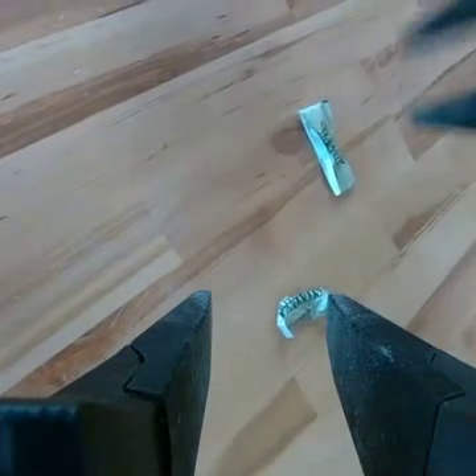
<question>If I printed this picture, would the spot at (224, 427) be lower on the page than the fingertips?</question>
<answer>yes</answer>
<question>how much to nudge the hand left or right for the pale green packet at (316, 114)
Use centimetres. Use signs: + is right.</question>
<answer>4.3</answer>
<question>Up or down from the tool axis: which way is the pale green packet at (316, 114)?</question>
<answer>up</answer>
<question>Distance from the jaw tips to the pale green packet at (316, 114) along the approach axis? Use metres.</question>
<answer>0.203</answer>
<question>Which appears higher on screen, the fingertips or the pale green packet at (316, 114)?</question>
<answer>the pale green packet at (316, 114)</answer>
